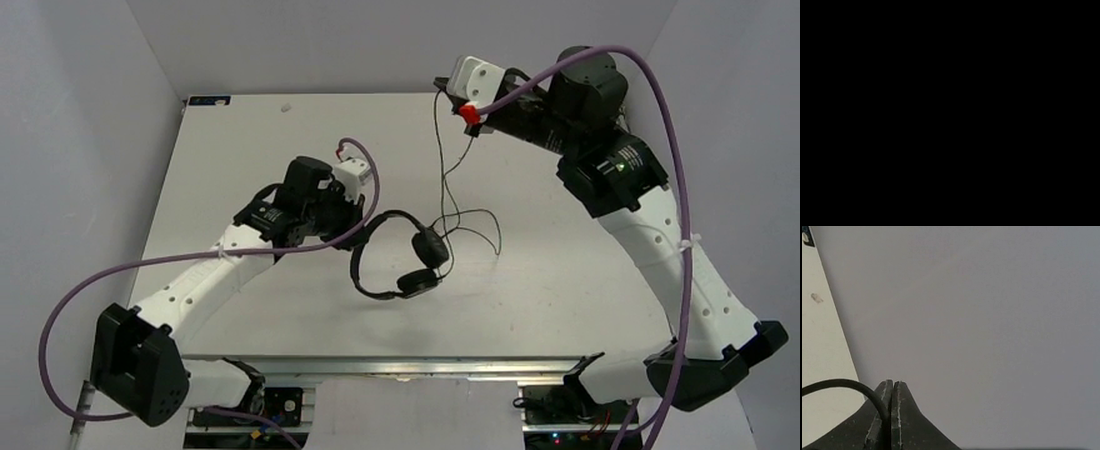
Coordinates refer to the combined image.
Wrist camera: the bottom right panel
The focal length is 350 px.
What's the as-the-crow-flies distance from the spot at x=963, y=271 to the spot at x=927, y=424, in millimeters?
about 599 millimeters

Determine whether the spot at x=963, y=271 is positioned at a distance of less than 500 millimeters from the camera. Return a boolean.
false

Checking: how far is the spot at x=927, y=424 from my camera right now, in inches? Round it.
about 4 inches

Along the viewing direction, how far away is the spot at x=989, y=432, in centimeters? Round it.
about 64 centimeters

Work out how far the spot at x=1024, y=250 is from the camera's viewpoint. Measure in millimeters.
about 618 millimeters

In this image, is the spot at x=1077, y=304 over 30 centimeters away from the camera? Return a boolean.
true

